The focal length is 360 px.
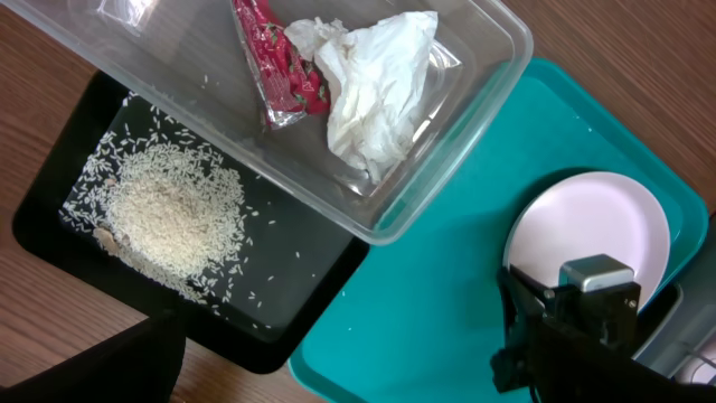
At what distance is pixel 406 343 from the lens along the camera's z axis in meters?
0.407

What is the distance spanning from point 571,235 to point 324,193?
10.55 inches

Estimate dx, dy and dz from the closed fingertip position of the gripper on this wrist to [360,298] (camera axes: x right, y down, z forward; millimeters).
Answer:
(2, 69, 295)

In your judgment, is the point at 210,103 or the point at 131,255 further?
the point at 131,255

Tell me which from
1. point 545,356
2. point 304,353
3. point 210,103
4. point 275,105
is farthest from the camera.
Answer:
point 304,353

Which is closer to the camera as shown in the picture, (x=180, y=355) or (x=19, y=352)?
(x=180, y=355)

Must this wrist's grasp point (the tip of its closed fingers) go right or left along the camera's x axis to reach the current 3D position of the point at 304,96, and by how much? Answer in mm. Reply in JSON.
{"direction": "left", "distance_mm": 46}

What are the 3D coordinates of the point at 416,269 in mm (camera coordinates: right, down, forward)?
(61, 71, 388)

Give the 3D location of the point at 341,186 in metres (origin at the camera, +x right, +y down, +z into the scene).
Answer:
(-0.017, -0.016, 0.360)

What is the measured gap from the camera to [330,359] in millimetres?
405

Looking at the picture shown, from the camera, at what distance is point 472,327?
0.408m

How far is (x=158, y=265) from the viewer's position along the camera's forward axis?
366 millimetres

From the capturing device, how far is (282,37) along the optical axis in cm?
29.4

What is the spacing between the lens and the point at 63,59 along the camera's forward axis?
0.322 metres

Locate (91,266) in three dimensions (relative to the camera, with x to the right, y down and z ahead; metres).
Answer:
(-0.262, 0.062, 0.351)

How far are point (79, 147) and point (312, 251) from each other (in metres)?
0.233

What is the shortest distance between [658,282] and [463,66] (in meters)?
0.318

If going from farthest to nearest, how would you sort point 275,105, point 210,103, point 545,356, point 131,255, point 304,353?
point 304,353, point 131,255, point 210,103, point 275,105, point 545,356

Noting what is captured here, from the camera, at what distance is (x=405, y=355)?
410 millimetres

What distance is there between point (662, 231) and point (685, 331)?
0.104m

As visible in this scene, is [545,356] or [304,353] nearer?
[545,356]

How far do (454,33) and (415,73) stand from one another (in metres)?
0.065

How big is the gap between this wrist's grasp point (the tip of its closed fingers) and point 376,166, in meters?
0.244

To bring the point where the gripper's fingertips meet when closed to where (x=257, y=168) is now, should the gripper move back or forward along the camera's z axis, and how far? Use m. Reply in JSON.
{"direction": "forward", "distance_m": 0.160}

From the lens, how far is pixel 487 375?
0.424 meters

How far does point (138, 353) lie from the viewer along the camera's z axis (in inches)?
2.99

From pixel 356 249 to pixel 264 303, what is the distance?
0.378ft
